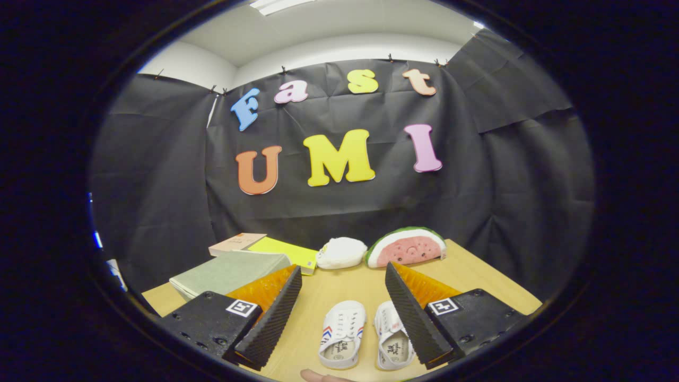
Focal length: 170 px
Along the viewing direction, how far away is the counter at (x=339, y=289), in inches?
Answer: About 16.0 in from the camera.
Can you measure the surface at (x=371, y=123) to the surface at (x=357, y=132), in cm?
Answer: Close to 9.6 cm.
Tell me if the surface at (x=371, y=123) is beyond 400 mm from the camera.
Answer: Yes
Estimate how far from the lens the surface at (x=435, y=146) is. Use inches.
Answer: Close to 31.3 in.
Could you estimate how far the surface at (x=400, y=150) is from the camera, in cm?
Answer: 81.9 cm or so.
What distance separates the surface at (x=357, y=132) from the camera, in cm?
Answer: 83.8 cm or so.
